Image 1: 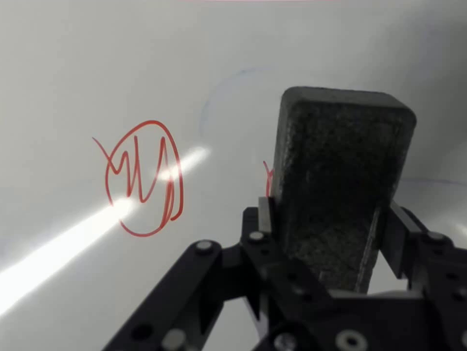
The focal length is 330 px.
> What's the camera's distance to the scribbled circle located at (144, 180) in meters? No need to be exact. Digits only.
0.26
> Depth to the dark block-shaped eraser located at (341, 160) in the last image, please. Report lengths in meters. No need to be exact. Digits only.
0.13
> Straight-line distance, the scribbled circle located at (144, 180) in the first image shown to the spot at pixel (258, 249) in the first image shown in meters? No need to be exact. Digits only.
0.16
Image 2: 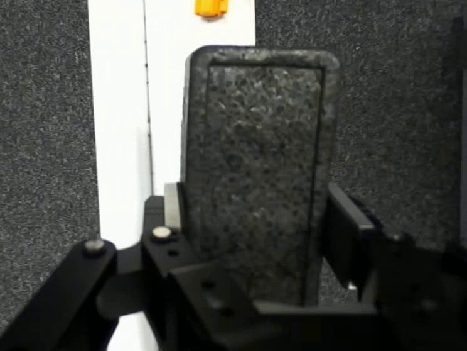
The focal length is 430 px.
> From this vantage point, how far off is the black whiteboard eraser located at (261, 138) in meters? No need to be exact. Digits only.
0.15
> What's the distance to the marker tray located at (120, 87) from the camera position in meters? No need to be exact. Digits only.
0.25
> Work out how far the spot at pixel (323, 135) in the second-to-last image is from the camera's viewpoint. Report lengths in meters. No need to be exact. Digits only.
0.13
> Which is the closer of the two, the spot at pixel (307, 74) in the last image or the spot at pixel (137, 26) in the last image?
spot at pixel (307, 74) in the last image
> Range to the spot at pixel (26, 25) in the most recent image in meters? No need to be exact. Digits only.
1.04
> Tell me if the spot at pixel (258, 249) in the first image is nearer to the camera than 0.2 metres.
yes
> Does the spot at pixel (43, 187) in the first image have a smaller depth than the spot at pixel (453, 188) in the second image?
yes
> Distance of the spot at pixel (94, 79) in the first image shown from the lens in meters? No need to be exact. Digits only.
0.25
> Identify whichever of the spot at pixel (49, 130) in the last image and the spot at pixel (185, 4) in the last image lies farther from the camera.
spot at pixel (49, 130) in the last image
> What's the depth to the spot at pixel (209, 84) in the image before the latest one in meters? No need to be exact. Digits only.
0.23
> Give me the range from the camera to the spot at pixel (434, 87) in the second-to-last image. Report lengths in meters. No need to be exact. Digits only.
0.20
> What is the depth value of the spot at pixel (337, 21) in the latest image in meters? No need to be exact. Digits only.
0.99
